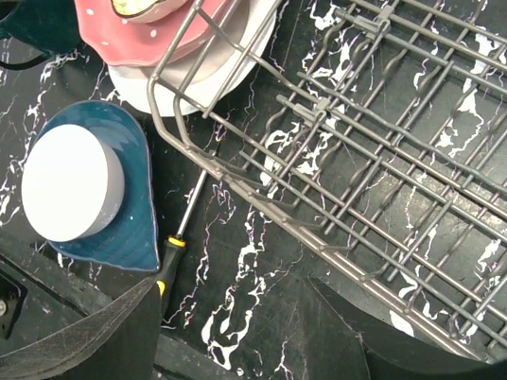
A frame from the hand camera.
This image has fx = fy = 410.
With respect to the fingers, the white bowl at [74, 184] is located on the left.
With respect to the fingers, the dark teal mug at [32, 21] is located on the left.
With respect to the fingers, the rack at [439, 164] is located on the right.
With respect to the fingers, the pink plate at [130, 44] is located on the left.
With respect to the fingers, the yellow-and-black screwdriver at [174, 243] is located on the left.
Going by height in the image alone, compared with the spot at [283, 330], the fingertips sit higher.
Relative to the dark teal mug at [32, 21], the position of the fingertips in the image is lower.
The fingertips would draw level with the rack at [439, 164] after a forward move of 0.148 m.
